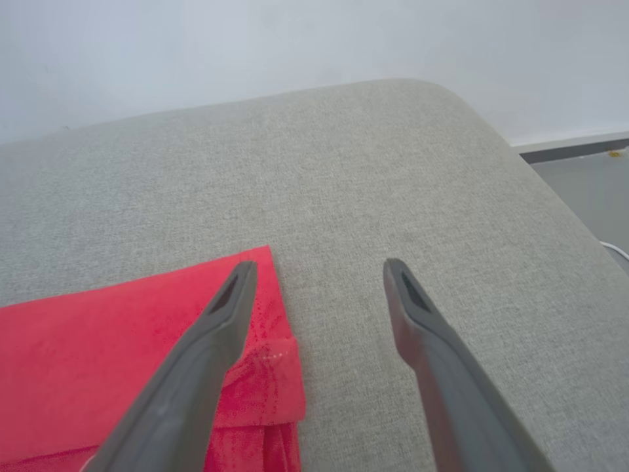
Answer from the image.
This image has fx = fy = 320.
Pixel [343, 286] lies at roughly 17 centimeters from the camera.
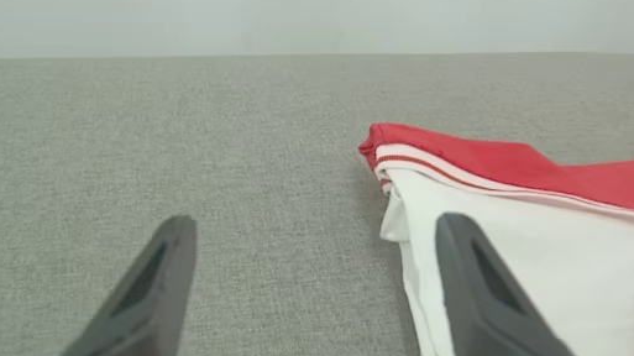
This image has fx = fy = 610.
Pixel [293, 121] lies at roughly 37 centimeters from the camera.
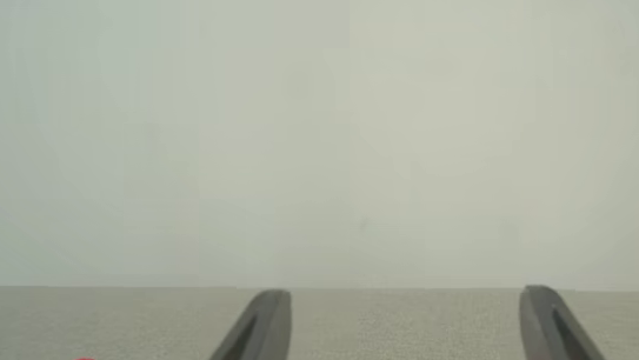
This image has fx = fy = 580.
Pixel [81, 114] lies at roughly 79 centimeters from the camera.
